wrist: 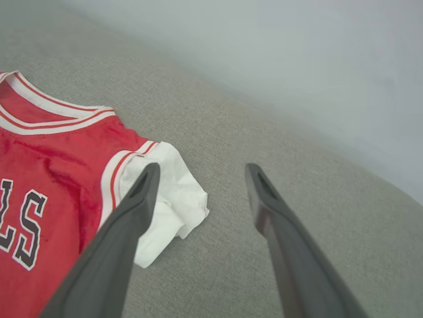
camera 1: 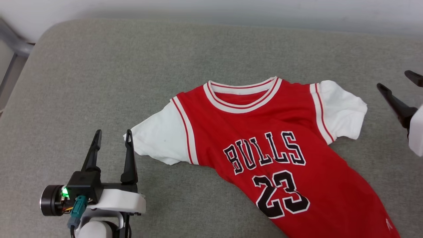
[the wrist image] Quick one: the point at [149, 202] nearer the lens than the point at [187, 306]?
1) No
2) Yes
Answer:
2
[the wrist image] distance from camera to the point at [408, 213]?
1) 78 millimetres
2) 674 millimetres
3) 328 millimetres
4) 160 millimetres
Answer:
3
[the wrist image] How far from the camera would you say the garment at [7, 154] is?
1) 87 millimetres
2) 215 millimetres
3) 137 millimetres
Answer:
2
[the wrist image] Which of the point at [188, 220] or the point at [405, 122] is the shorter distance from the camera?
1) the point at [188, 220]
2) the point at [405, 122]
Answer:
1
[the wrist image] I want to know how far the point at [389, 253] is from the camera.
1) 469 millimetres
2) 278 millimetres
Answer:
2
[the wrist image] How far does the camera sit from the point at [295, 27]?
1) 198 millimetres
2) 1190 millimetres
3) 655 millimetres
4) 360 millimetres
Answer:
4
